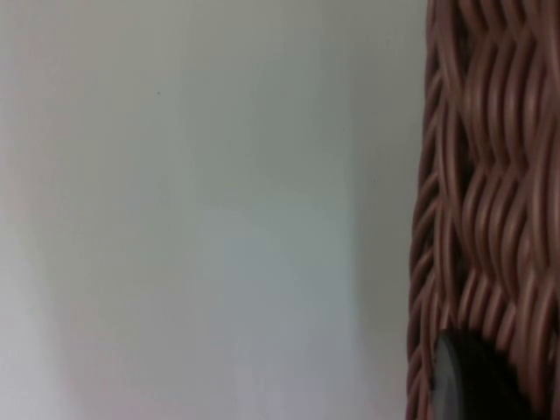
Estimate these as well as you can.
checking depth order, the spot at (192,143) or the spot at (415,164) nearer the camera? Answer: spot at (192,143)
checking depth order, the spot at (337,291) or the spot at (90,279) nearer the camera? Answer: spot at (90,279)
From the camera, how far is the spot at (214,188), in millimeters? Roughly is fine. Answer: 250
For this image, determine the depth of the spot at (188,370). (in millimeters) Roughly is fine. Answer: 258
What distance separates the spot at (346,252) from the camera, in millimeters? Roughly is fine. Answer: 285
